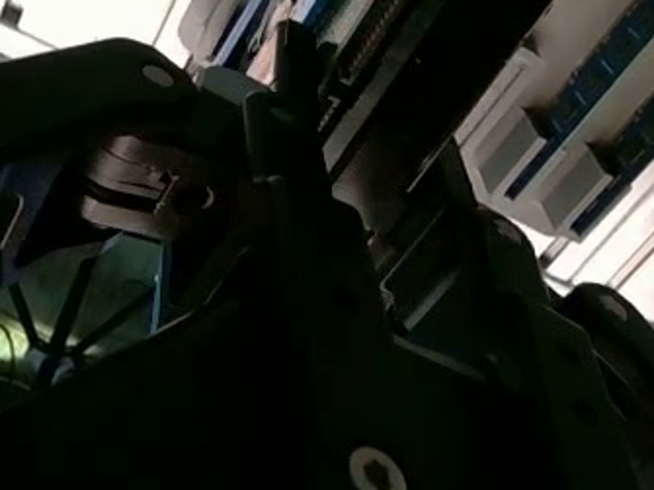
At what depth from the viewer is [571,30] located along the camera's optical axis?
1.041 ft

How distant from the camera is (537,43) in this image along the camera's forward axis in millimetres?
320

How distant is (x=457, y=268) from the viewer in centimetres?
12.5

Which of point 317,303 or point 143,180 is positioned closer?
point 317,303

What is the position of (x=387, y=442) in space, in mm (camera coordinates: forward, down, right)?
(72, 18, 5)

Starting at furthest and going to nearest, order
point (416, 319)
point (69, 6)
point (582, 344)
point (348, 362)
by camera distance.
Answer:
point (69, 6) → point (416, 319) → point (582, 344) → point (348, 362)

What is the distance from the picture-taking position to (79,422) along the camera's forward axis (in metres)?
0.068

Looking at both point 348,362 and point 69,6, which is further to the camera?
point 69,6

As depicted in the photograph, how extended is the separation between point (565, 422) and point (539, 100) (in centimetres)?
27.0

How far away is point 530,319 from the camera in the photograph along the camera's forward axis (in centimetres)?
10.1

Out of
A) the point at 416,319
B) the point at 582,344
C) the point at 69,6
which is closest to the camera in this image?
the point at 582,344

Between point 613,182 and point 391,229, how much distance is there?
0.227m

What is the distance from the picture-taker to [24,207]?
0.310 feet

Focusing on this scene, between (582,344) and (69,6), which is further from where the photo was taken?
(69,6)

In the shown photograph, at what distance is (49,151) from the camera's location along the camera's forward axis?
90 mm

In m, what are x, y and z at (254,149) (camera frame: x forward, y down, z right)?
(0.106, -0.013, -0.010)

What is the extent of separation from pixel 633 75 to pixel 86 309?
4.171 ft

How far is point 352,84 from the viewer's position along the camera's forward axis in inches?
5.15

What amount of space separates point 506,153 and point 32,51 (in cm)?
21.2

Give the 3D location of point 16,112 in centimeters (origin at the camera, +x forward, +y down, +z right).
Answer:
(8.9, -1.6, -3.7)

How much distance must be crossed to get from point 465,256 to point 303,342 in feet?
0.174

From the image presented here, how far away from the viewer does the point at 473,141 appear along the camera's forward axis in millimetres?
341

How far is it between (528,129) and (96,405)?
288 millimetres
